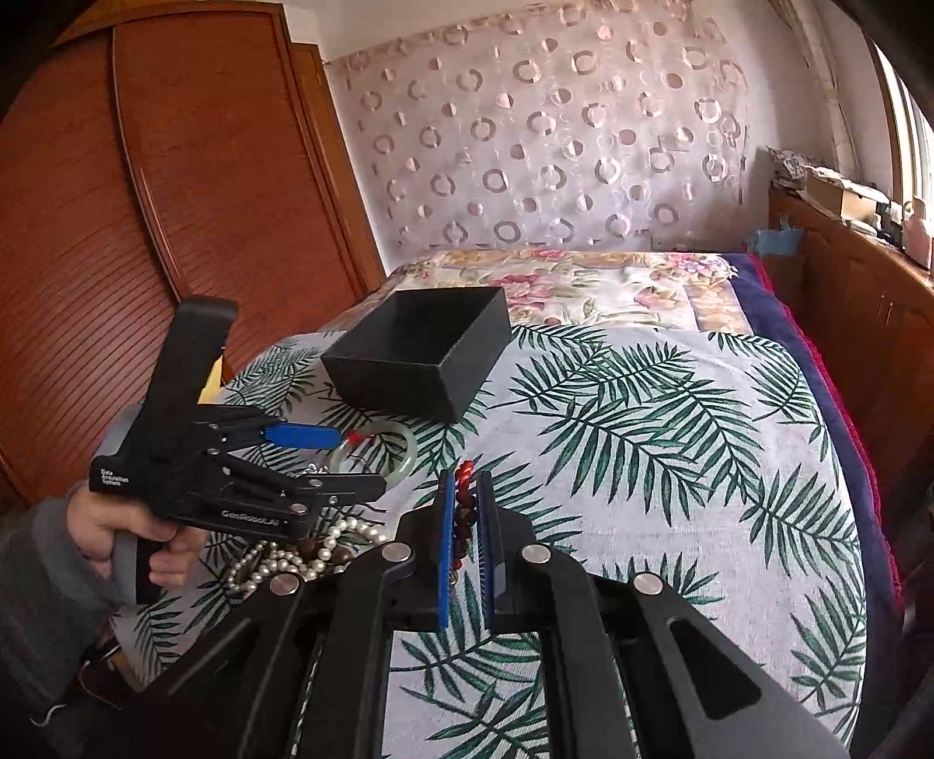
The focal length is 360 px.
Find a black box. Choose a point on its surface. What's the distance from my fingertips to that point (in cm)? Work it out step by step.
Where the fingertips would meet: at (468, 492), depth ≈ 12.9 cm
Black box: at (432, 346), depth ≈ 37.4 cm
Ahead = object depth - fingertip depth = 37.4 - 12.9 = 24.5 cm
Right of the fingertips ≈ -3.5 cm
Down from the fingertips ≈ -8.6 cm
Total distance = √(ahead² + right² + down²) = √(24.5² + (-3.5)² + (-8.6)²) = 26.2 cm
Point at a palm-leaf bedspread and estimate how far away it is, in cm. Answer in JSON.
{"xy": [682, 457], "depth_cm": 19.9}
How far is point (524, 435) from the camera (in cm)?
25.1
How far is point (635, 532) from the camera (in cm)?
17.2
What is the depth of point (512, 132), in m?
1.566
